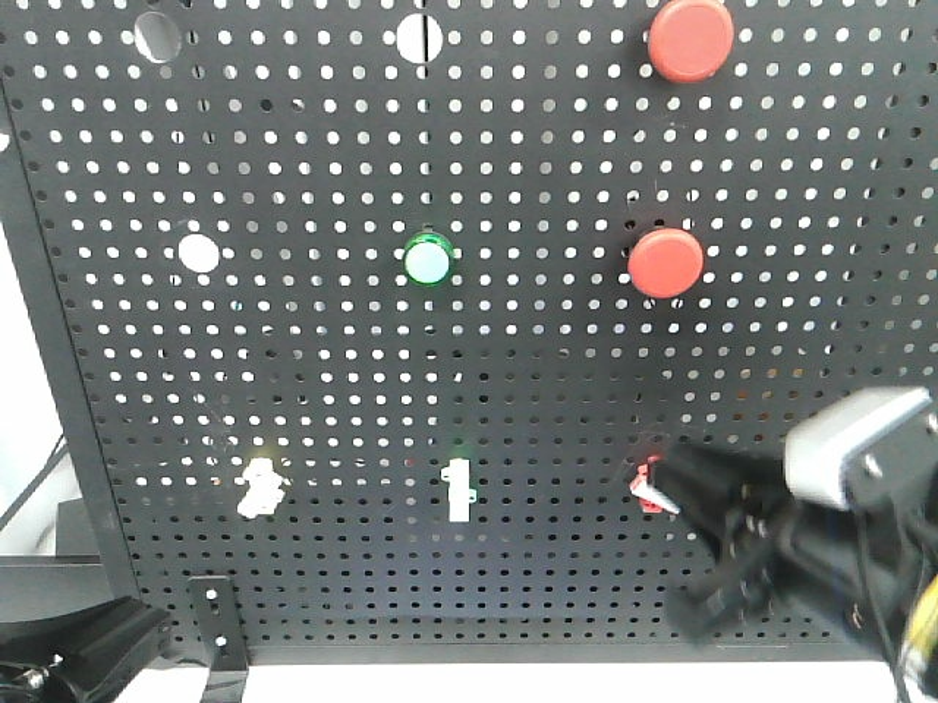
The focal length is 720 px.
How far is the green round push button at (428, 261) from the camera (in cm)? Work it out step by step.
Real size ≈ 3.0 cm
Endpoints: (402, 261), (455, 261)
Size in the image = 455 − 402 = 53 px
Distance from the camera = focal length × real size ÷ size in the image = 720 × 3.0 ÷ 53 = 40.8 cm
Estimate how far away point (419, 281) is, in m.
0.394
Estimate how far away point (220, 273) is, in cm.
40.5
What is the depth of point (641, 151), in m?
0.378
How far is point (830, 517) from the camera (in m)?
0.323
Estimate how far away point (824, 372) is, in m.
0.442
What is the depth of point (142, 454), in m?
0.465
